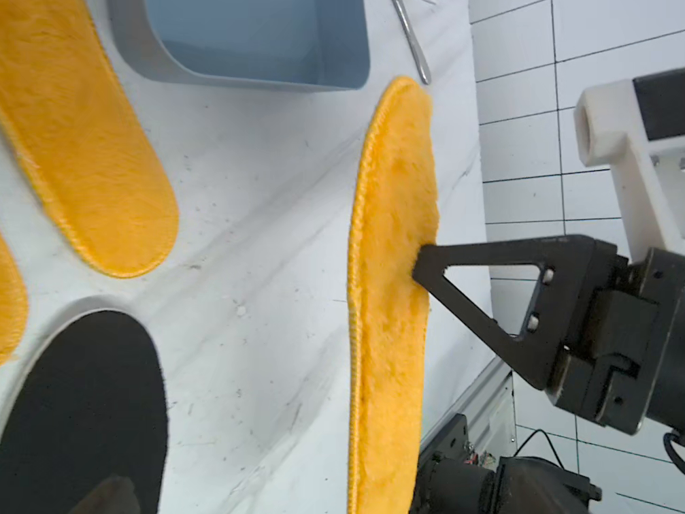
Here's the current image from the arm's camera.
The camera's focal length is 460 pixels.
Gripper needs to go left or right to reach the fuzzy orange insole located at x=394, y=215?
I'm going with right.
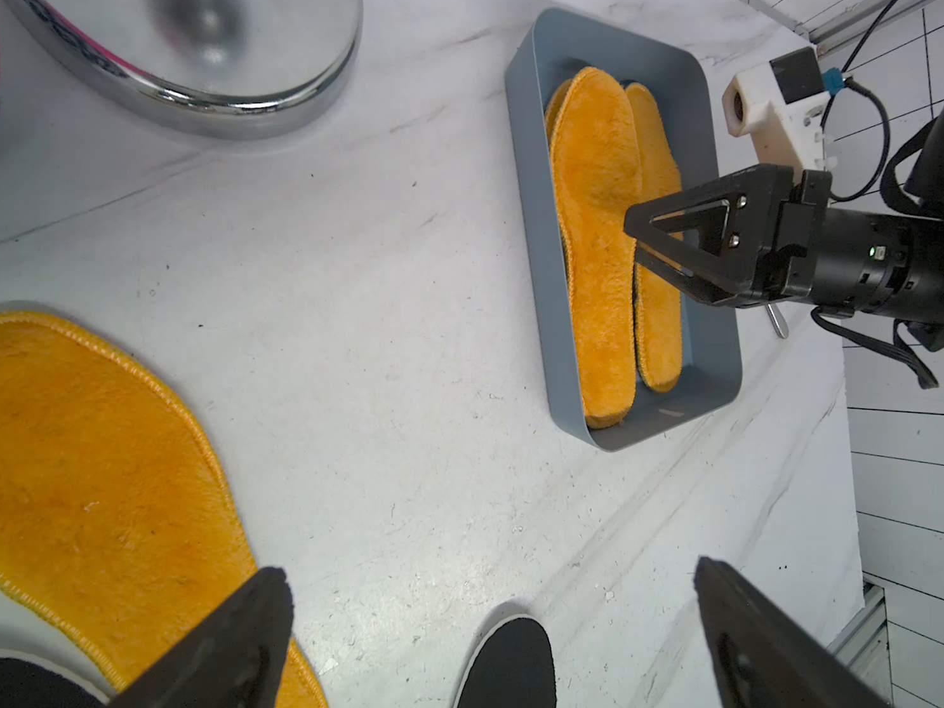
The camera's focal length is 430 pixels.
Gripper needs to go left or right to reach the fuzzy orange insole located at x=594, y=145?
I'm going with right.
